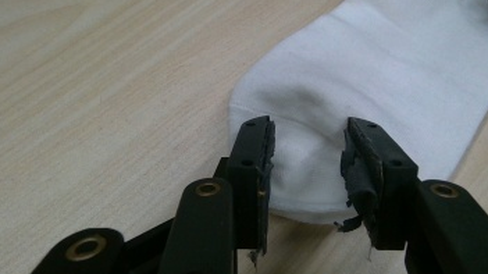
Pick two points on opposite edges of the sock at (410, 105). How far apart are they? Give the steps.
Real size ~ 8.4 cm
Endpoints: (333, 11), (457, 161)
Apparent size = sqrt((457 - 333)**2 + (161 - 11)**2) = 195 px
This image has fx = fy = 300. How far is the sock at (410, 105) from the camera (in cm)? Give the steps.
Distance = focal length * real size / apparent size = 300 * 8.4 / 195 = 12.9 cm
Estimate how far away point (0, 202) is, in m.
0.102
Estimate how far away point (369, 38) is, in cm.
13.3
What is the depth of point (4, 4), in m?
0.139
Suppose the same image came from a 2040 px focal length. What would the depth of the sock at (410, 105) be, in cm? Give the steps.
Distance = focal length * real size / apparent size = 2040 * 8.4 / 195 = 87.9 cm
